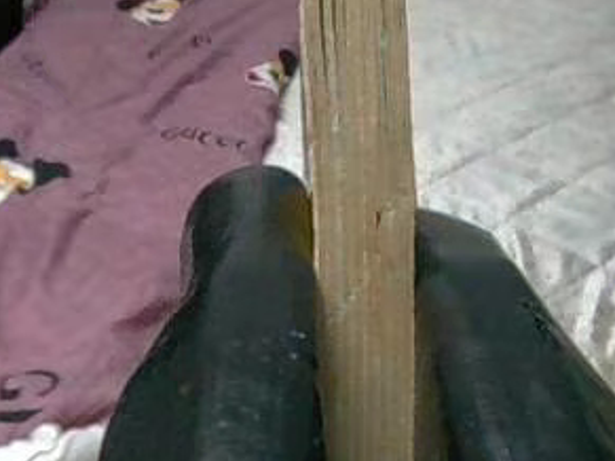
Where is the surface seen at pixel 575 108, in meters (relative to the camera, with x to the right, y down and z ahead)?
(0.303, -0.139, 0.976)

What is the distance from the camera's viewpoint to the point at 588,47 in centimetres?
112.0

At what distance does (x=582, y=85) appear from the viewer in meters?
1.029

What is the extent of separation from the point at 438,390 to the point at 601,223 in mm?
762

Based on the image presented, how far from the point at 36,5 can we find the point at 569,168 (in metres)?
1.028

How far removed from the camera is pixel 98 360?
0.635 m

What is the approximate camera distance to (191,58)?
110.4cm

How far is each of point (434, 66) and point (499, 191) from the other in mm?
315

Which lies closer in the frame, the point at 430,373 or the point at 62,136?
the point at 430,373

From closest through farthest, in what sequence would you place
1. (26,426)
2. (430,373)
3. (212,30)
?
(430,373)
(26,426)
(212,30)

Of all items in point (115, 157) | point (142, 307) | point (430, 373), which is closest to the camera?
point (430, 373)

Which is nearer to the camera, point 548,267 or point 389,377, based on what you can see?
point 389,377

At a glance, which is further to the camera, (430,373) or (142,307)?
(142,307)

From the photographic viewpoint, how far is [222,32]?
1163mm

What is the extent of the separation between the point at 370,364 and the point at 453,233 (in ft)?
0.060

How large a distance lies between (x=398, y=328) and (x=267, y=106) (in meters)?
0.927

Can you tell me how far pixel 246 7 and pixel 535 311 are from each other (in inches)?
48.06

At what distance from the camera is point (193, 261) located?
0.086m

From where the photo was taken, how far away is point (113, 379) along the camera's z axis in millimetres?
613

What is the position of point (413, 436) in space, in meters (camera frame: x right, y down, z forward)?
(0.009, 0.018, 0.075)

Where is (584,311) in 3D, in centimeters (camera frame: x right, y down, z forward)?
(21.8, 6.3, 69.0)

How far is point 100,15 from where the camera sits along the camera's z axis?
49.75 inches

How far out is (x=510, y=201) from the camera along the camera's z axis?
0.826 m
